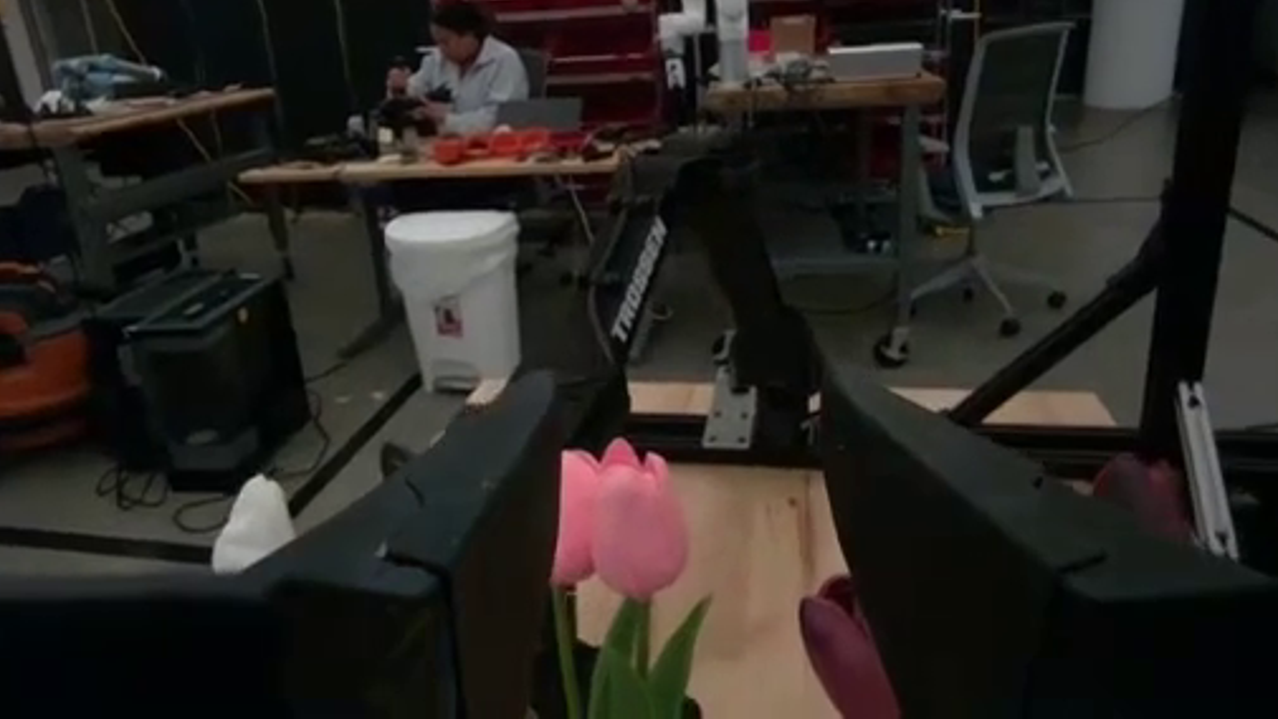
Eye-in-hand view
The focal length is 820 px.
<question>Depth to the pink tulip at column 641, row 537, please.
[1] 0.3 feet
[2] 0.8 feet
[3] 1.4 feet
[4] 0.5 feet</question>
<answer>[2]</answer>
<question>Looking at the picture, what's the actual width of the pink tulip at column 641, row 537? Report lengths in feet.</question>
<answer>0.1 feet</answer>
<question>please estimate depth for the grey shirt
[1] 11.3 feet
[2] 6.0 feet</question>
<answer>[1]</answer>
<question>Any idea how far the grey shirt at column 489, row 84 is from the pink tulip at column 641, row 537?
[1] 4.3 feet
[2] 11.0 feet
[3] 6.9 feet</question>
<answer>[2]</answer>
